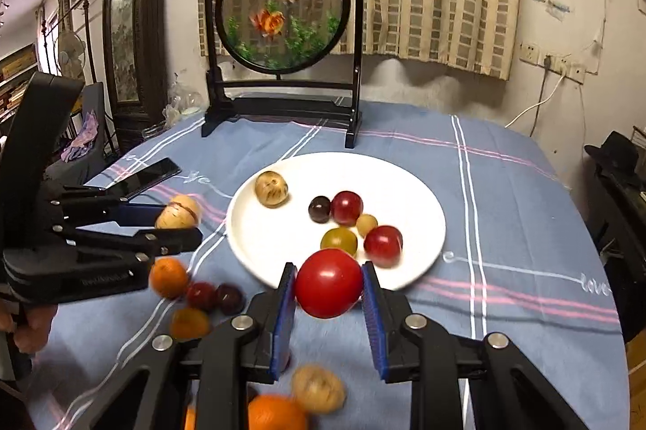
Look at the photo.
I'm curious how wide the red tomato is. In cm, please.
2.7 cm
